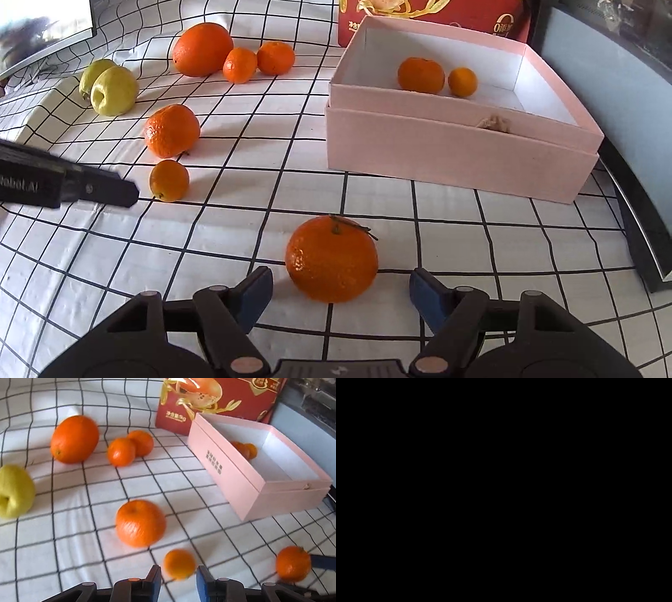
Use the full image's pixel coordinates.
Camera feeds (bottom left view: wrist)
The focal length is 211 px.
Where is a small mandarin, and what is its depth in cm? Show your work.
Location: (180, 564)
Endpoints: (162, 564), (196, 564)
Size in the image = 196 − 162 = 34 px
Physical size ≈ 3.1 cm
Distance = focal length × physical size / size in the image = 211 × 3.1 / 34 = 19.2 cm
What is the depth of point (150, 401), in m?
0.39
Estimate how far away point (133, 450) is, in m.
0.28
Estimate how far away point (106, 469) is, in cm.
28.6
